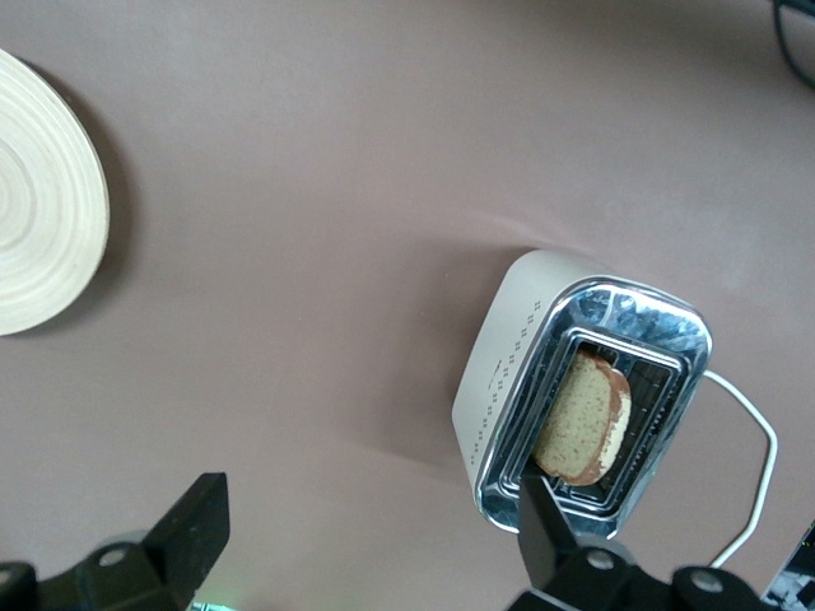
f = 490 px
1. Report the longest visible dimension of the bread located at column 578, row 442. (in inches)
About 3.9 in.
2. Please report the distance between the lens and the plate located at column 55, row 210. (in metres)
I'd estimate 0.480 m.
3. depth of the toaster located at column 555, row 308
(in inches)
Somewhere near 15.6 in.
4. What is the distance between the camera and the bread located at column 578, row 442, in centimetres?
39.9 cm, roughly.
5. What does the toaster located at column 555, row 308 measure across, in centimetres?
21.0 cm wide.
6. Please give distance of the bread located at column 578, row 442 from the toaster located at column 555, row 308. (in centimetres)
I get 11.0 cm.
